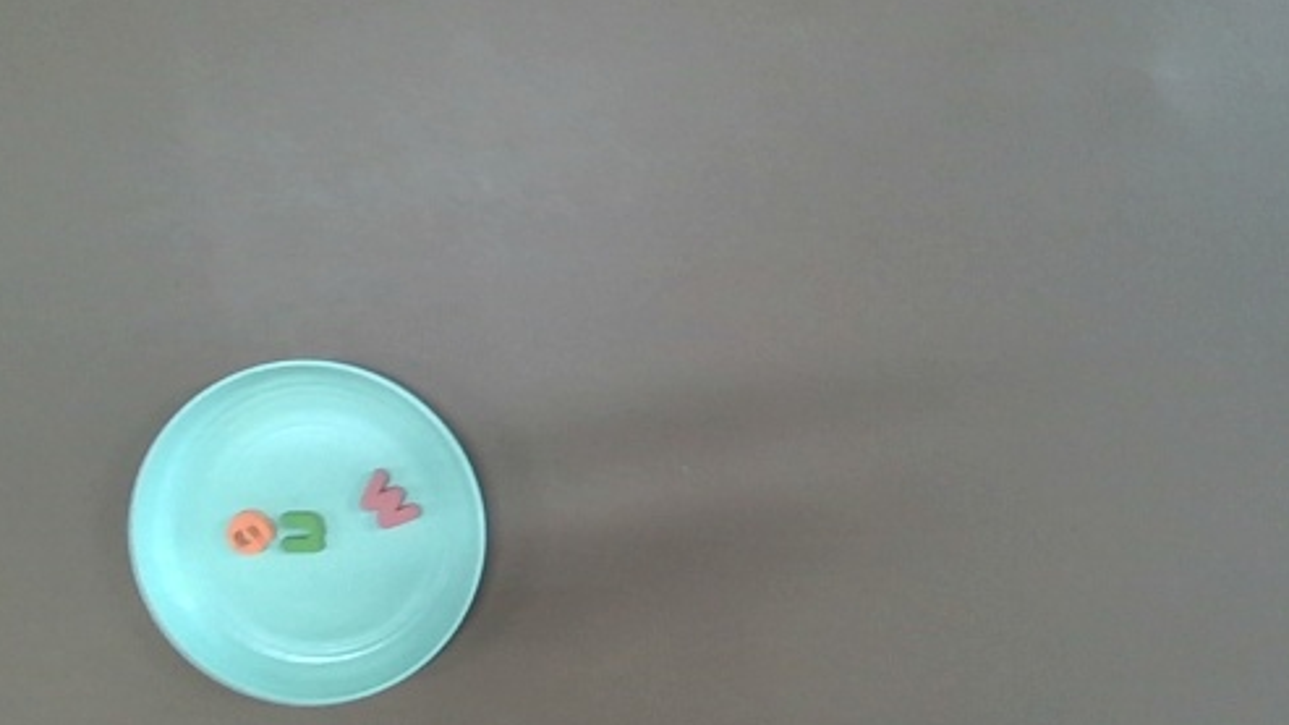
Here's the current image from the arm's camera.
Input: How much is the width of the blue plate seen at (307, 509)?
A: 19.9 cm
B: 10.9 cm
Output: A
